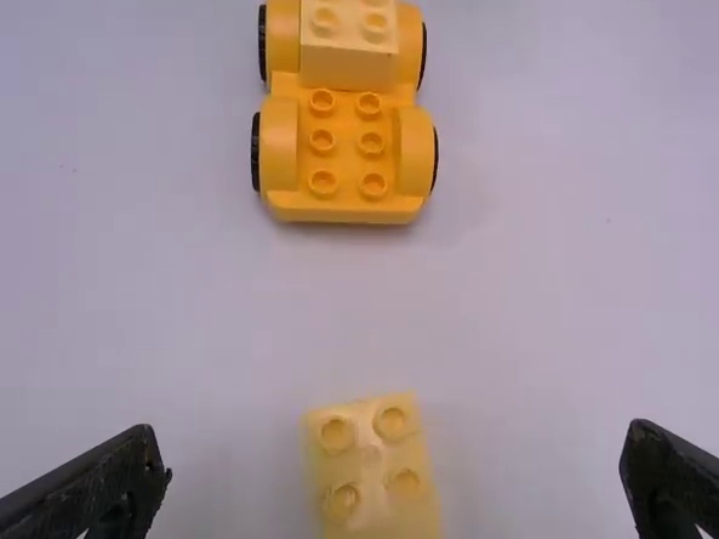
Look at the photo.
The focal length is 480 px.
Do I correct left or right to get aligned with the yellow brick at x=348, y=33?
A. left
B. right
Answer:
A
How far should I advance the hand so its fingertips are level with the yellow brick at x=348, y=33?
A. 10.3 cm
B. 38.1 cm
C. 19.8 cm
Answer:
A
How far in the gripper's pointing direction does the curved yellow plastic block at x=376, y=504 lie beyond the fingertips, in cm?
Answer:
1.6 cm
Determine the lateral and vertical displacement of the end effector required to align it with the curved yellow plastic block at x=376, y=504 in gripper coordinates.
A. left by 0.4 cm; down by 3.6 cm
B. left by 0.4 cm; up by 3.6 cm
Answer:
A
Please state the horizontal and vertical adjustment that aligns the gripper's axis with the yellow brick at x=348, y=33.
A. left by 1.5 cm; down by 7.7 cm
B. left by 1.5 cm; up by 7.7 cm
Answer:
B
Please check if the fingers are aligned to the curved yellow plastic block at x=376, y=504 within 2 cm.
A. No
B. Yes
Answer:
A
